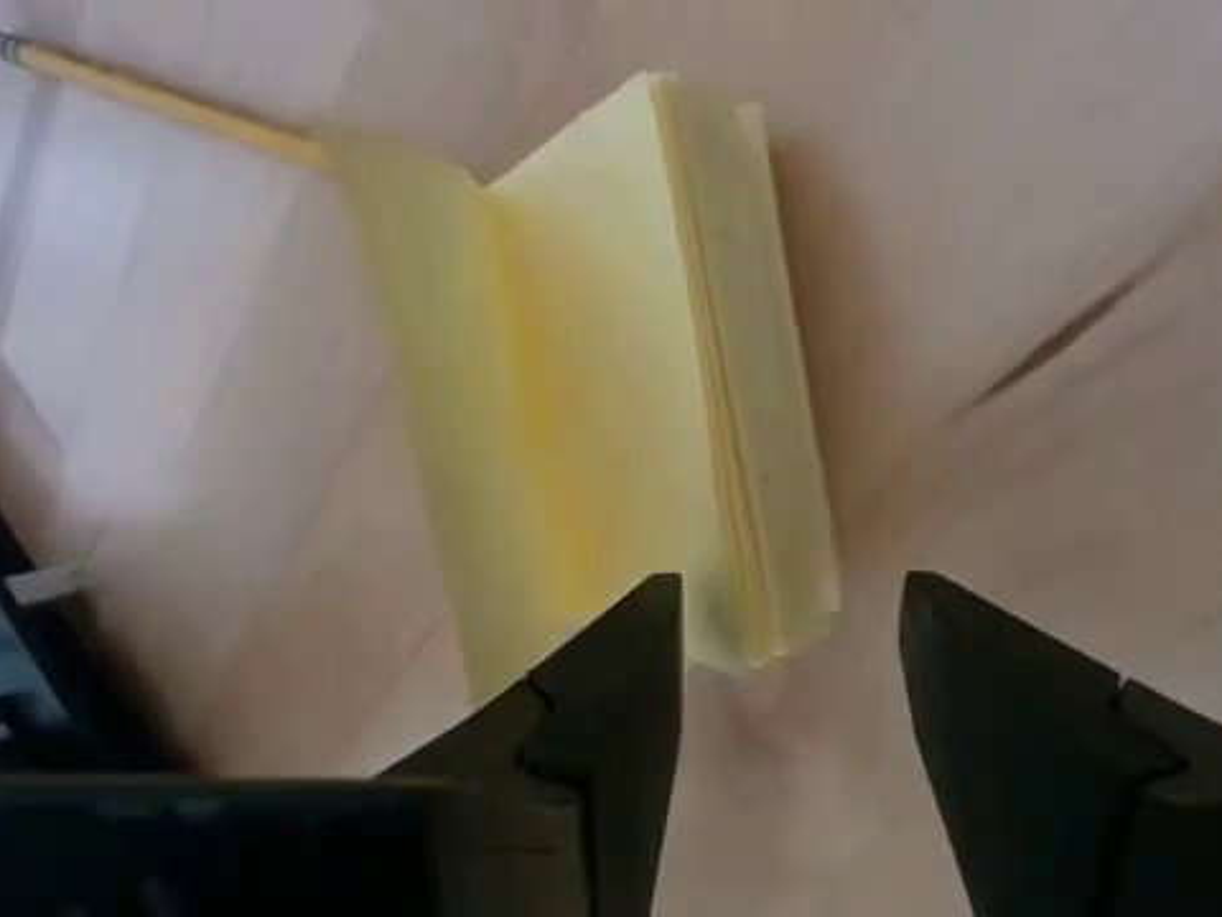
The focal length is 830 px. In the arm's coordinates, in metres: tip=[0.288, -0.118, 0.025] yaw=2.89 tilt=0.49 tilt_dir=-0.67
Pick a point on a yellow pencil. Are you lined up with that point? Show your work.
Yellow pencil: pixel (44, 59)
Where the gripper would land: (796, 590)
Gap right in the image ≈ -0.237 m
Gap up in the image ≈ 0.114 m
Image right, in the arm's axes = (cos(yaw), sin(yaw)) = (cos(2.89), sin(2.89)) = (-0.969, 0.249)
Image up, in the arm's axes = (-sin(yaw), cos(yaw)) = (-0.249, -0.969)
Move = gap right * image right + gap up * image up = -0.237 * (-0.969, 0.249) + 0.114 * (-0.249, -0.969) = (0.201, -0.169) m
Target = tip + move = (0.288, -0.118) + (0.201, -0.169) = (0.489, -0.287) m
Distance to move = sqrt(0.201^2 + (-0.169)^2) = 0.263 m
Lined up (within 0.02 m)? 0.263 >= 0.02, so no
